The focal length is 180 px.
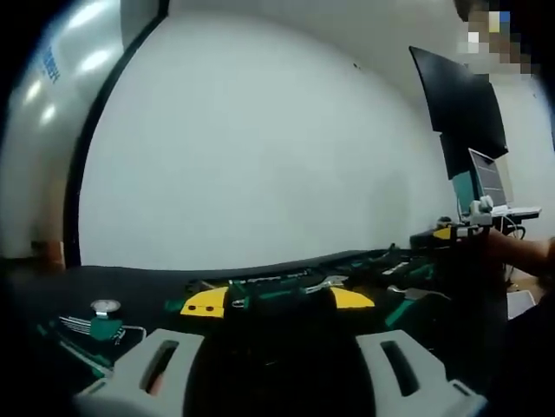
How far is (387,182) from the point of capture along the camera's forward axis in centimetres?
105.4

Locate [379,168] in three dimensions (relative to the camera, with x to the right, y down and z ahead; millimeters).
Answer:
(626, -260, 1030)

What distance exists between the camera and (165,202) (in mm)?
527

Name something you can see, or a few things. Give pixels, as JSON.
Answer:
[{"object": "black table", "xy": [52, 287]}]

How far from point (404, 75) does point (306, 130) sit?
1.742m

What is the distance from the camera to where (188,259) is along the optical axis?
545 millimetres

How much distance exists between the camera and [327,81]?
94.7cm

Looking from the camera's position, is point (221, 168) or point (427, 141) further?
point (427, 141)

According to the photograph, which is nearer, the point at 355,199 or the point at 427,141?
the point at 355,199

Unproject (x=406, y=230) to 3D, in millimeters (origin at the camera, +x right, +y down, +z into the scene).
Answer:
(932, 160, 1131)

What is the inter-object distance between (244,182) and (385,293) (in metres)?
0.576

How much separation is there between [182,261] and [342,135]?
967 millimetres

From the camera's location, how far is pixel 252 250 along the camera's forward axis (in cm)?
65.1

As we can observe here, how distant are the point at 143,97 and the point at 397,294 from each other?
3.163 feet

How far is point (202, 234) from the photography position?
1.894ft

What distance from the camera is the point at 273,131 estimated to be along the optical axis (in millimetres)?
736

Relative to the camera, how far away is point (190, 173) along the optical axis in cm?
57.5

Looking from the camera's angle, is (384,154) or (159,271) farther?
(384,154)
